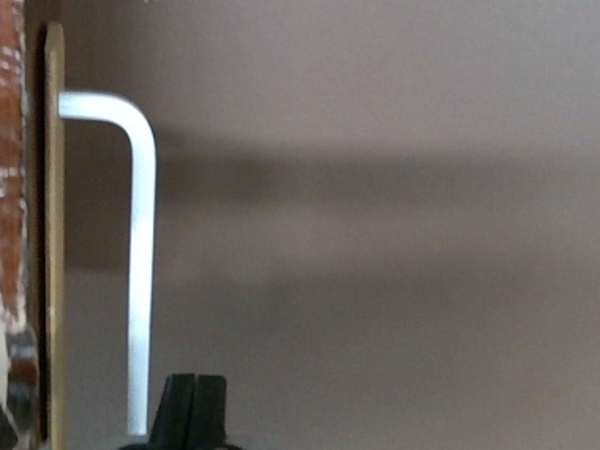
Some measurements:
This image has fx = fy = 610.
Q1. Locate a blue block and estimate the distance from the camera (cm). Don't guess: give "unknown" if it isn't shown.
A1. unknown

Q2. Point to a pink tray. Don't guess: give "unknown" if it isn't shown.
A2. unknown

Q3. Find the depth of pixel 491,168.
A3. Roughly 37.3 cm.

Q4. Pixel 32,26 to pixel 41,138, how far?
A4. Roughly 3.0 cm.

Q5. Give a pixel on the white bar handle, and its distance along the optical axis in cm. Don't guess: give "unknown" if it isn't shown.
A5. 142,256, 18.1 cm

